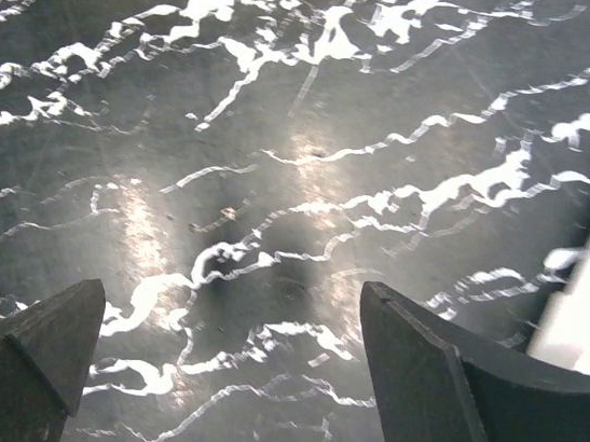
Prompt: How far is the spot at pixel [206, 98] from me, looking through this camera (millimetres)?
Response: 253 millimetres

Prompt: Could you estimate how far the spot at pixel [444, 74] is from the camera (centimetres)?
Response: 26.4 centimetres

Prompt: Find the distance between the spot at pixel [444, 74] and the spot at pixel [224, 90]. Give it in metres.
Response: 0.120 metres

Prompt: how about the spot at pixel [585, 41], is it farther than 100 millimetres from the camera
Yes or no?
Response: yes

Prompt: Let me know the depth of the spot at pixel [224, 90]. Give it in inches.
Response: 10.0 inches

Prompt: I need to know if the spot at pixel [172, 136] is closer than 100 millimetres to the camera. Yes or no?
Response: no

